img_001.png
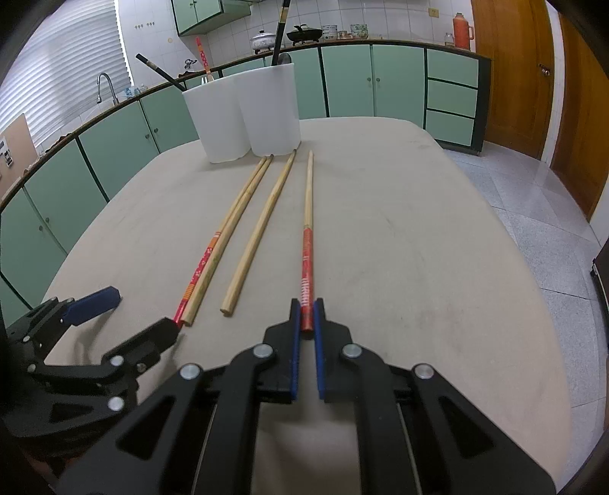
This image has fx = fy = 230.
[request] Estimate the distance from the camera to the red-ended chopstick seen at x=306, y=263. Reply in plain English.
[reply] Depth: 151 mm.
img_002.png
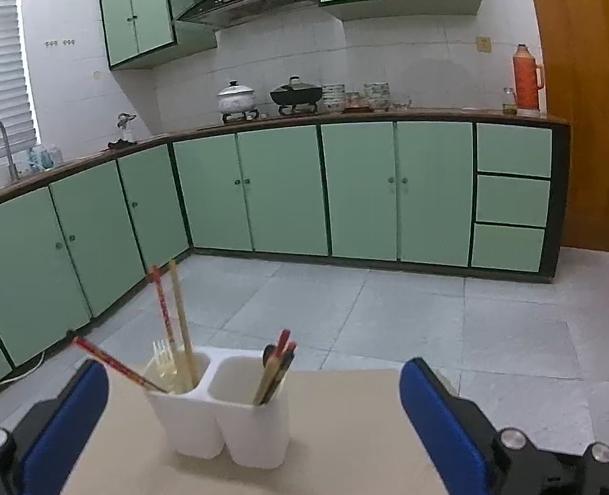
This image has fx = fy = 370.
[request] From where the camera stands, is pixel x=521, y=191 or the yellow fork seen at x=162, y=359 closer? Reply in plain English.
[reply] Should be the yellow fork seen at x=162, y=359.
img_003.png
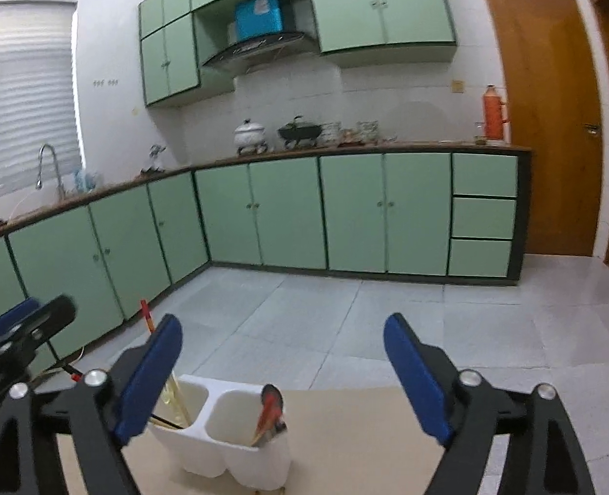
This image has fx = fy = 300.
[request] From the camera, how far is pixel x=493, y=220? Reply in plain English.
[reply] I'd say 1370 mm.
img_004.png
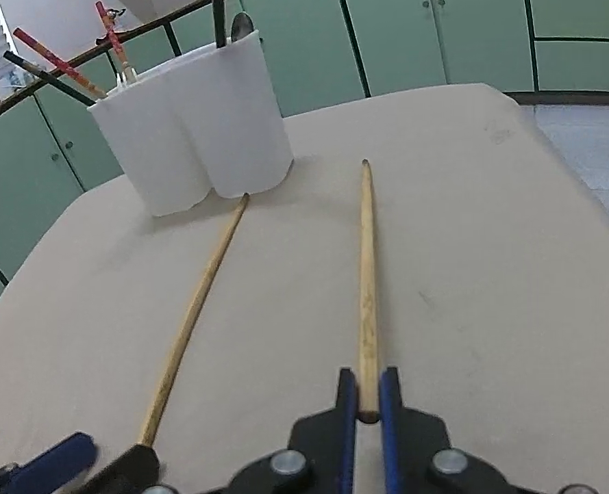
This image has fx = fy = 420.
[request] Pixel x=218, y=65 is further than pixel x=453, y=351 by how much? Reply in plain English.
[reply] It's 113 mm farther away.
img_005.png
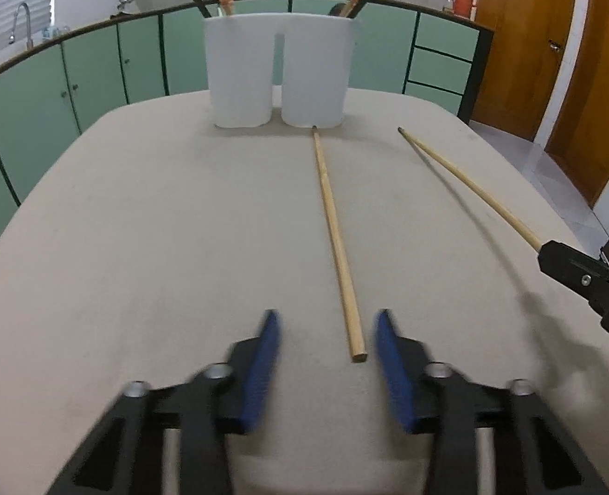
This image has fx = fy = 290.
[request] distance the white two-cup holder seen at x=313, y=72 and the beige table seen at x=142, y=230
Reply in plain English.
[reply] Roughly 205 mm.
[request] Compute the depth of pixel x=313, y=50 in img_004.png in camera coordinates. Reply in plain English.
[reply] About 1751 mm from the camera.
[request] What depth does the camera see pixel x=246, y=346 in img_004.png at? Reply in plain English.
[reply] The depth is 207 mm.
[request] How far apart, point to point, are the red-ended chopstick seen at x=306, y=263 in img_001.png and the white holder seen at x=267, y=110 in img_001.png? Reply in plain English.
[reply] Somewhere around 210 mm.
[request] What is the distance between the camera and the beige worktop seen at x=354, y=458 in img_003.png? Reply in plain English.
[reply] I'd estimate 299 mm.
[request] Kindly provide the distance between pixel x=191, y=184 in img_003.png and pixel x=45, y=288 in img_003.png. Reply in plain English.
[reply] 1258 mm or so.
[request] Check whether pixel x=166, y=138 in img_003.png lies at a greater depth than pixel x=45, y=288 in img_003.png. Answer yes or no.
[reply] Yes.
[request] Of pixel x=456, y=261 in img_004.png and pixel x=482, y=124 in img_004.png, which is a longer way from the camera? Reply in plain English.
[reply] Pixel x=482, y=124 in img_004.png is the more distant one.
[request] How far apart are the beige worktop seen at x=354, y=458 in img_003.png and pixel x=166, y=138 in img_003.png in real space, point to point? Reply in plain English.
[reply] I'd say 2704 mm.
